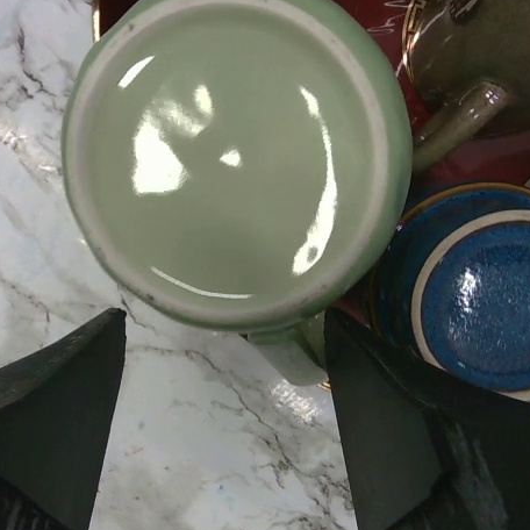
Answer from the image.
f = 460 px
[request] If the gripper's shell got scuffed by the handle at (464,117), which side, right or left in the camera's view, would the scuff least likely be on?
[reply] left
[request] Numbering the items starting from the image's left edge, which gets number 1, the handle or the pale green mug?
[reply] the pale green mug
